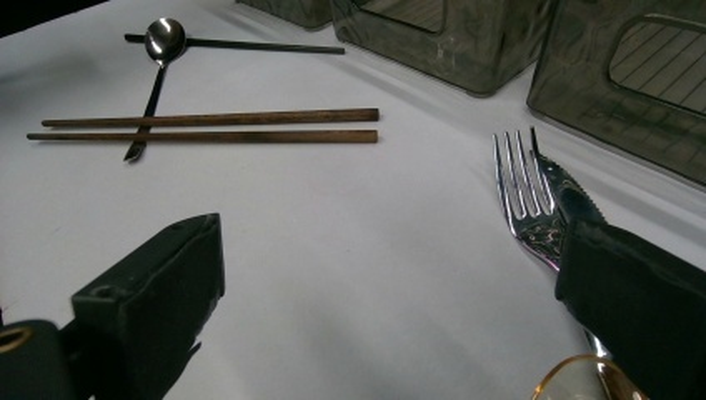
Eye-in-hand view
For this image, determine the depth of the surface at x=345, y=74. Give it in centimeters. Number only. 26.2
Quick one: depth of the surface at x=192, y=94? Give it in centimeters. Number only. 27.7
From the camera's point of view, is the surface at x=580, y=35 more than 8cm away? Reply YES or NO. YES
